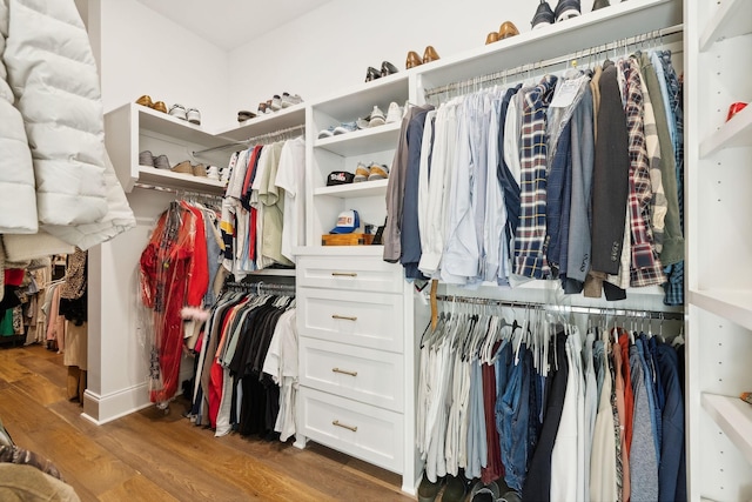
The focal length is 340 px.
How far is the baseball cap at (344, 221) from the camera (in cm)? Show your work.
Edges: (333, 227), (360, 226)
Physical size ~ 15.4 cm
Apparent size = sqrt((360 - 333)**2 + (227 - 226)**2) = 27 px
Depth = focal length * physical size / apparent size = 340 * 15.4 / 27 = 193.9 cm
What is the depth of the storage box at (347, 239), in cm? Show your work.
Edges: (321, 240), (372, 239)
Physical size ~ 27.9 cm
Apparent size = sqrt((372 - 321)**2 + (240 - 239)**2) = 51 px
Depth = focal length * physical size / apparent size = 340 * 27.9 / 51 = 186.0 cm
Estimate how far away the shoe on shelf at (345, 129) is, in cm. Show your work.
Edges: (332, 130), (357, 125)
Physical size ~ 13.9 cm
Apparent size = sqrt((357 - 332)**2 + (130 - 125)**2) = 25 px
Depth = focal length * physical size / apparent size = 340 * 13.9 / 25 = 189.0 cm
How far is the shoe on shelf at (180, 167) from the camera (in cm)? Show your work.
Edges: (170, 169), (193, 173)
Physical size ~ 15.8 cm
Apparent size = sqrt((193 - 170)**2 + (173 - 169)**2) = 23 px
Depth = focal length * physical size / apparent size = 340 * 15.8 / 23 = 233.6 cm
